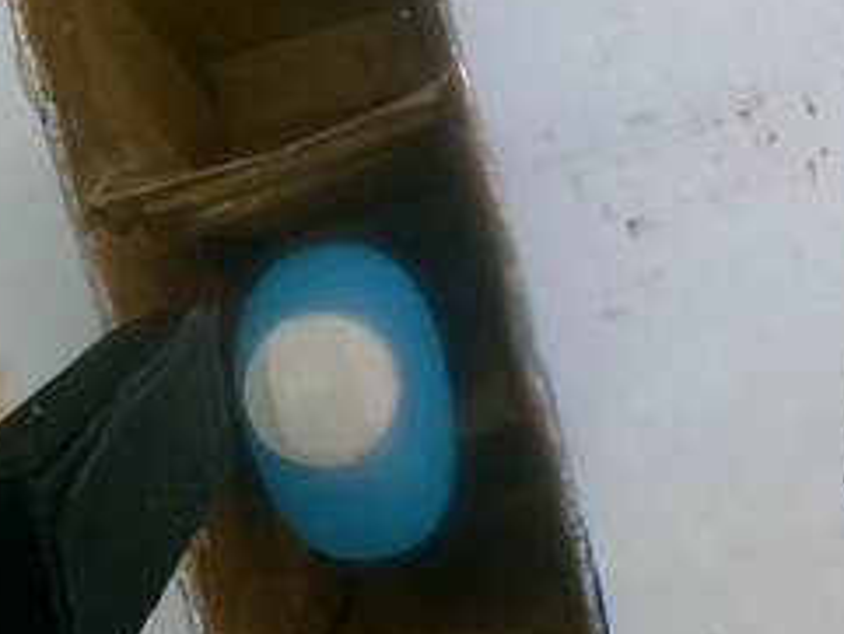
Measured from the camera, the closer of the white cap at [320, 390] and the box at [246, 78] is the white cap.
